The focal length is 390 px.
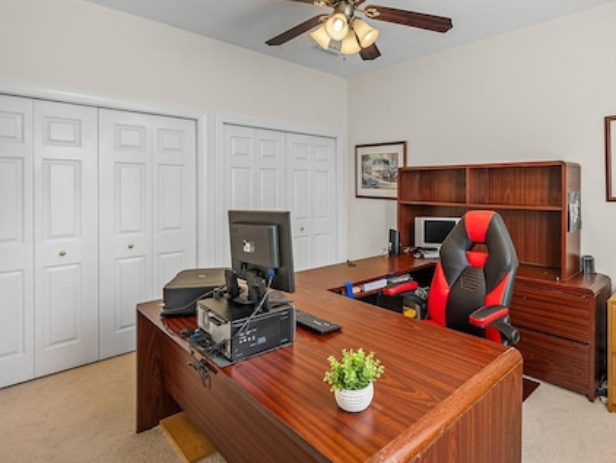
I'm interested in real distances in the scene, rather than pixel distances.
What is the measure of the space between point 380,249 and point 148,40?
3069 mm

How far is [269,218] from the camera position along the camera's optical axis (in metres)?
1.72

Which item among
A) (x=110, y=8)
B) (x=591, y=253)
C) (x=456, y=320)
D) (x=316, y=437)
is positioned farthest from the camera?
(x=110, y=8)

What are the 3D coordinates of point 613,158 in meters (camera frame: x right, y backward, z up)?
(2.24, -2.48, 0.53)

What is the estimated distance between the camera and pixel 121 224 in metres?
3.50

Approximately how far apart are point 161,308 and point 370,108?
3.25 m

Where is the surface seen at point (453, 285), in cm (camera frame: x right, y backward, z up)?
(88, -225, -32)

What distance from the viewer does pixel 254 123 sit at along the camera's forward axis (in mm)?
4028

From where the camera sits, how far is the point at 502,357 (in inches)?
53.1

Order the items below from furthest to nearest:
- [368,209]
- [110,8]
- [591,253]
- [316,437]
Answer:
[368,209], [110,8], [591,253], [316,437]

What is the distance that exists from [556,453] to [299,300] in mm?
1581

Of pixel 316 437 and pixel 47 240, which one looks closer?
pixel 316 437

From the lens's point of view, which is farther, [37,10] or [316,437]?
[37,10]

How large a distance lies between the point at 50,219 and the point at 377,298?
2516 millimetres

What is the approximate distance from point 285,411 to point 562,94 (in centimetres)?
304

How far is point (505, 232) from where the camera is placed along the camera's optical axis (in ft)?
6.76

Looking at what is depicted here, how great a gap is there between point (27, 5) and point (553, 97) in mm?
3946

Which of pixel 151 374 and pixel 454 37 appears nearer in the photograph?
pixel 151 374

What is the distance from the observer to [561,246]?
2605 mm

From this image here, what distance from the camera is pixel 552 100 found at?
2787 mm

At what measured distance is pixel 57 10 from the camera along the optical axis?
9.89ft

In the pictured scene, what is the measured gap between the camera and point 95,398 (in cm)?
295

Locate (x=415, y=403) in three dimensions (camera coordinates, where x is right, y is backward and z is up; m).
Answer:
(0.32, -1.13, -0.49)
